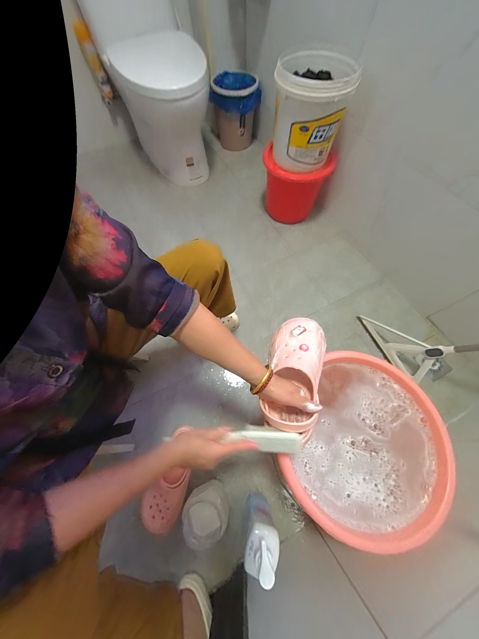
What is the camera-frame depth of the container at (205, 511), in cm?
57.6
